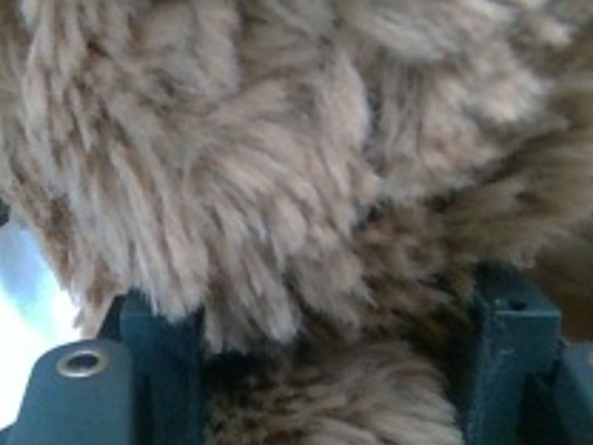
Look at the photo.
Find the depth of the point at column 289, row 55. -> Approximately 7.6cm.
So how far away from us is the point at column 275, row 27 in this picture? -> 7.5cm from the camera.
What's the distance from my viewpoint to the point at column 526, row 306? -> The point at column 526, row 306 sits about 8.4cm away.
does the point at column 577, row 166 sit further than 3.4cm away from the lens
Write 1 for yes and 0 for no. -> 1
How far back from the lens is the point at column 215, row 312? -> It's about 8.4cm away.
